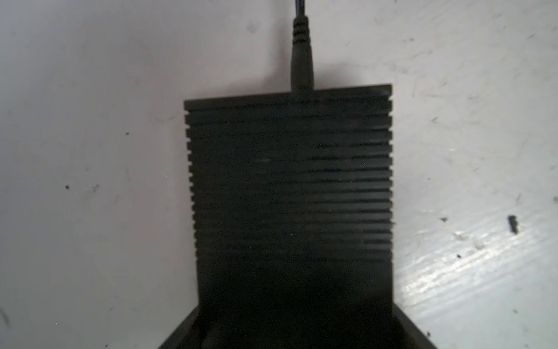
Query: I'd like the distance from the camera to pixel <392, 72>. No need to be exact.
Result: Pixel <392, 72> lies at roughly 9 cm from the camera.
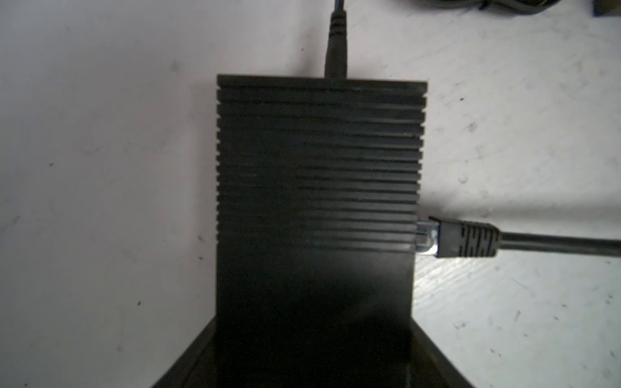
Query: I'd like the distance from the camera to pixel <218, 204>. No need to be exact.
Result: Pixel <218, 204> lies at roughly 7 cm from the camera.
